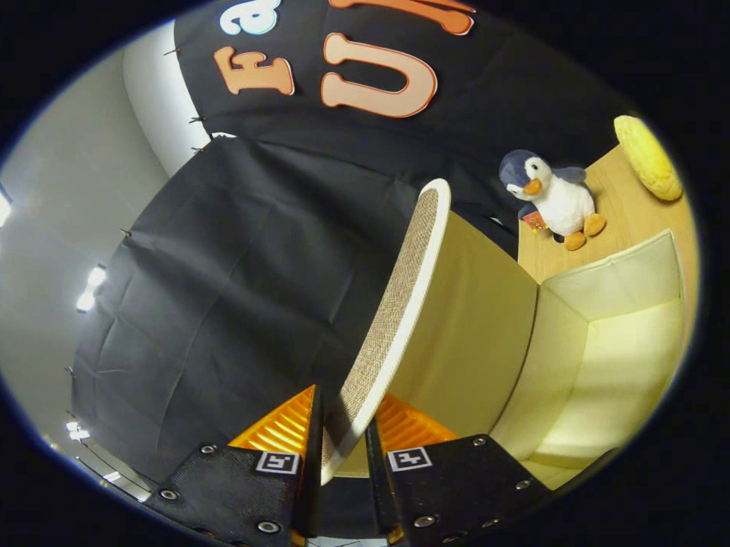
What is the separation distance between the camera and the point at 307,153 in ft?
3.025

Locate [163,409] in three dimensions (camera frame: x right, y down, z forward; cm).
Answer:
(-63.6, 50.2, 48.5)

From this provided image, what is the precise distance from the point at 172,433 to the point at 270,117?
55.39 inches

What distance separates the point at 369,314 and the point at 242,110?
111.4 centimetres

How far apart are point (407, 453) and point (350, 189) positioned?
93.3cm

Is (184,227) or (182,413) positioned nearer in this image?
(182,413)

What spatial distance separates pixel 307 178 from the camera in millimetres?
914

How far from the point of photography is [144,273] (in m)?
0.655

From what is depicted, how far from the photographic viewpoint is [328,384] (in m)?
0.656

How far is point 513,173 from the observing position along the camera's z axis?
1.145 ft

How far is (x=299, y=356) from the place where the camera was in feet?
2.201

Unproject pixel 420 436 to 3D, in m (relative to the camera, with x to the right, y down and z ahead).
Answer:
(0.026, 0.078, 0.082)

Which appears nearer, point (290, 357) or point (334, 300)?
point (290, 357)

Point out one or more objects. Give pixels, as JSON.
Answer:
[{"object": "storage box", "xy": [605, 365]}, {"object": "toy penguin", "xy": [556, 199]}, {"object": "table", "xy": [628, 205]}]

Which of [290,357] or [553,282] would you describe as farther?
[290,357]

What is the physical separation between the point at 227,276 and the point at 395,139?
30.25 inches

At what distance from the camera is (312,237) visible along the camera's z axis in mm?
824

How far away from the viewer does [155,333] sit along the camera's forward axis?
0.588 meters
